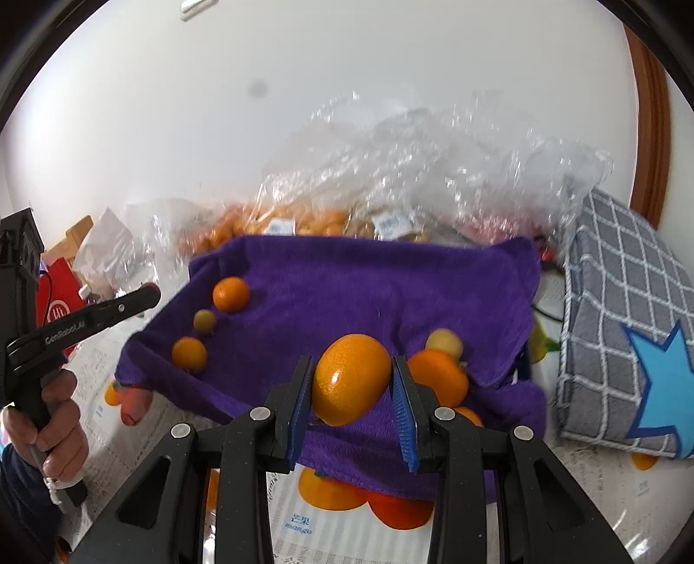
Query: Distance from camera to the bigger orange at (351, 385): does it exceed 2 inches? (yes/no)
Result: Yes.
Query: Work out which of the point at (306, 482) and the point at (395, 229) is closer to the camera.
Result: The point at (306, 482).
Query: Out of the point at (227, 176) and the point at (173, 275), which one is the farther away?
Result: The point at (227, 176).
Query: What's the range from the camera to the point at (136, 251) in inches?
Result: Approx. 12.6 inches.
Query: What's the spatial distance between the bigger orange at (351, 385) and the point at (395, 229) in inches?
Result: Approx. 9.4 inches.
